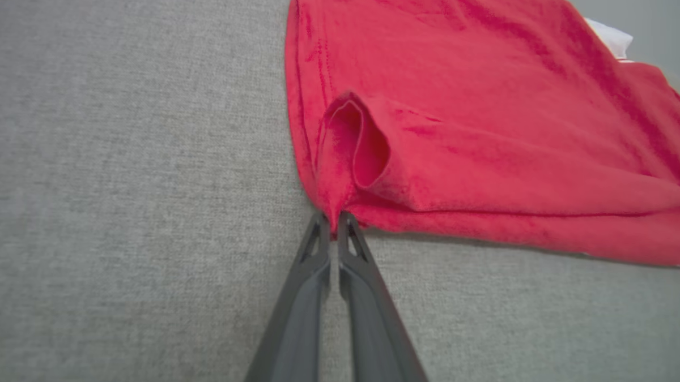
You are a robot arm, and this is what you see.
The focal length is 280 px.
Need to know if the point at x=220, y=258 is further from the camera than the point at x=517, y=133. Nope
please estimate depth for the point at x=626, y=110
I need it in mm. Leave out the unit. 212
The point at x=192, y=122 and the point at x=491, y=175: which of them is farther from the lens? point at x=491, y=175
